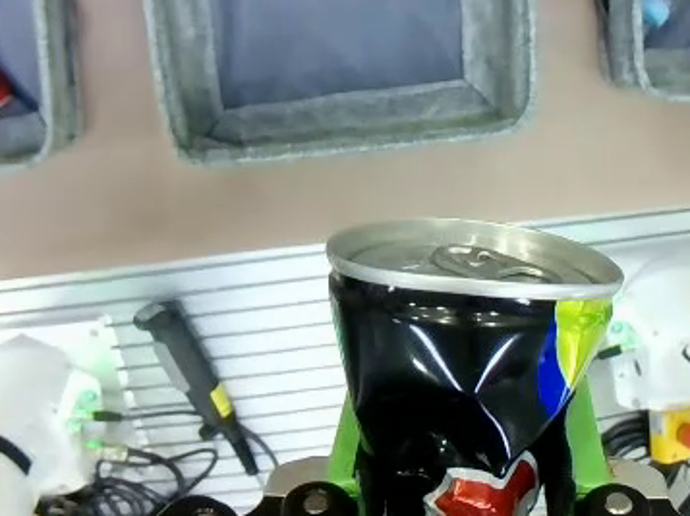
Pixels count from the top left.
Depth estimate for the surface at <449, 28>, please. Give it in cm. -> approximately 56.3 cm
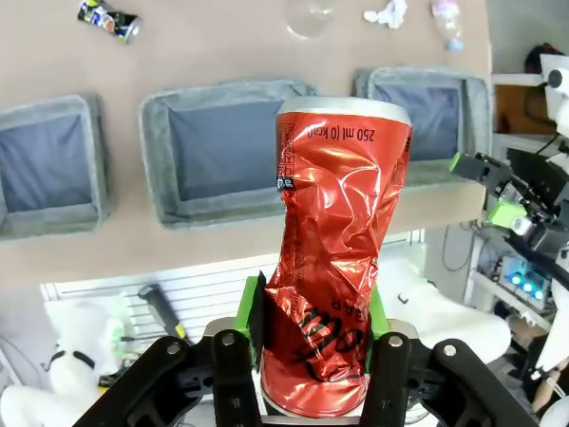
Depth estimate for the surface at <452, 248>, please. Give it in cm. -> approximately 191.9 cm
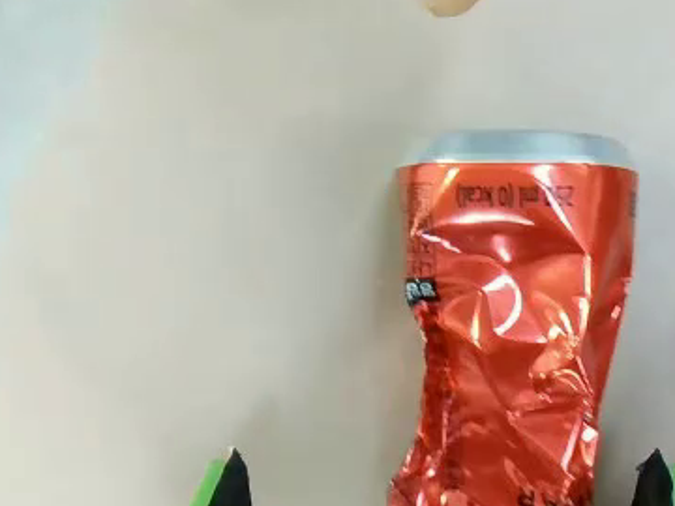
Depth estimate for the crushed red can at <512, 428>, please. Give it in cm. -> approximately 12.2 cm
